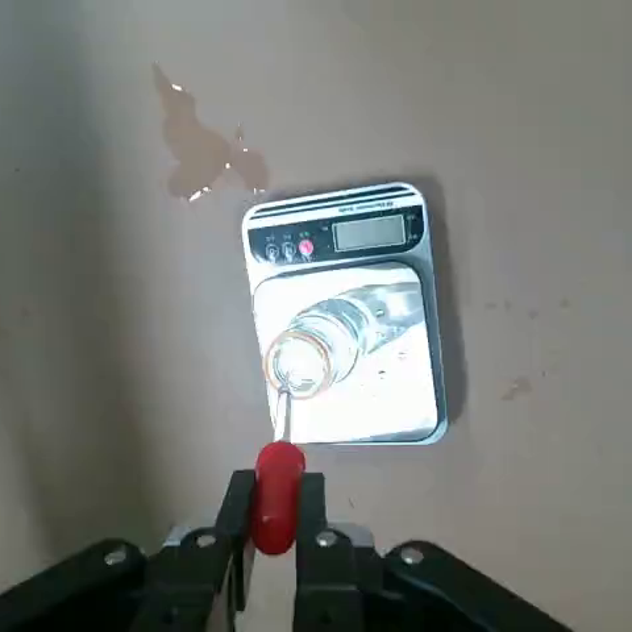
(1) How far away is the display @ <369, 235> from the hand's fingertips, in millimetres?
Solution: 264 millimetres
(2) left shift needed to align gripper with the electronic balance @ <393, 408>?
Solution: no
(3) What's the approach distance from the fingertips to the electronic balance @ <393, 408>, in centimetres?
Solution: 23.8 centimetres
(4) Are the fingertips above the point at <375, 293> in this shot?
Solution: no
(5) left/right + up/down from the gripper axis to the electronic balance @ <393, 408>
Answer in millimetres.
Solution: right 73 millimetres, then down 43 millimetres
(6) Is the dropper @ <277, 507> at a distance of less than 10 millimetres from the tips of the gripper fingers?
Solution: no
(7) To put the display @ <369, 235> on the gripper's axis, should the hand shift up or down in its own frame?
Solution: up
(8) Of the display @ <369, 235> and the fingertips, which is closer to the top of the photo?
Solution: the display @ <369, 235>
